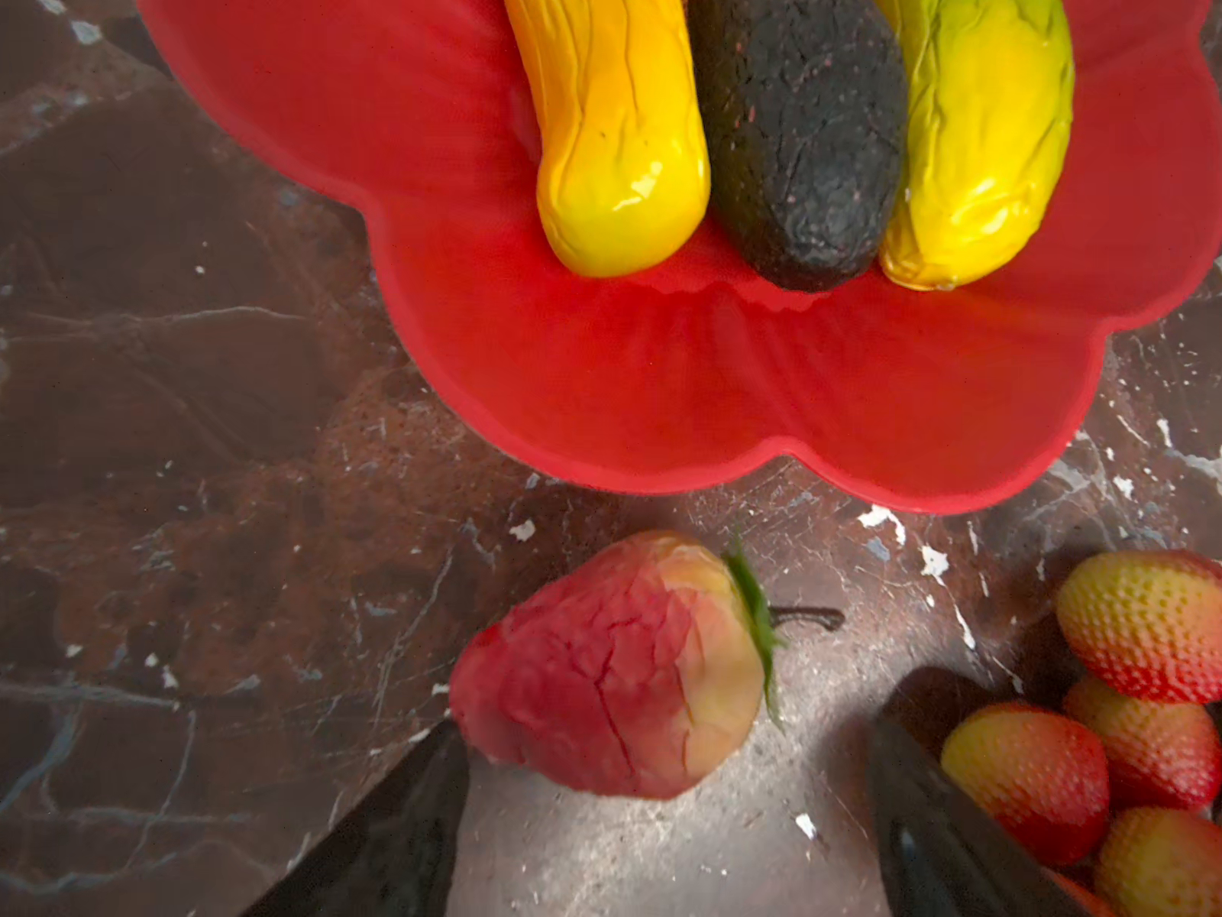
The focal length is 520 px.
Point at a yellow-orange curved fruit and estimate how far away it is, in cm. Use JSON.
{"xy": [605, 52], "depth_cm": 11.0}
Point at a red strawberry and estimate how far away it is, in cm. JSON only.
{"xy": [1175, 867], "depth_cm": 11.5}
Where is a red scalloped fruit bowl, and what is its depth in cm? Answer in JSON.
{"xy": [666, 377], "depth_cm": 12.3}
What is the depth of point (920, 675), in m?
0.160
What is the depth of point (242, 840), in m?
0.121
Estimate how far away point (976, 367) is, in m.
0.132
